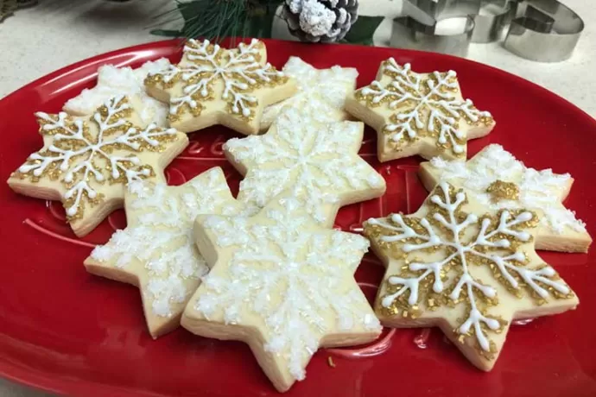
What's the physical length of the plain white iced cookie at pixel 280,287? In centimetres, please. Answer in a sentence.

The maximum extent of the plain white iced cookie at pixel 280,287 is roughly 8.2cm.

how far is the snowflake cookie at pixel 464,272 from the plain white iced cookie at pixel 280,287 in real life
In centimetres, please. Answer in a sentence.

A string stretched from the plain white iced cookie at pixel 280,287 to the snowflake cookie at pixel 464,272 would measure 7.7cm.

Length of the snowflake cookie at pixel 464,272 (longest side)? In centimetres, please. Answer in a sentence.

Taking its longest dimension, the snowflake cookie at pixel 464,272 measures about 9.1cm.

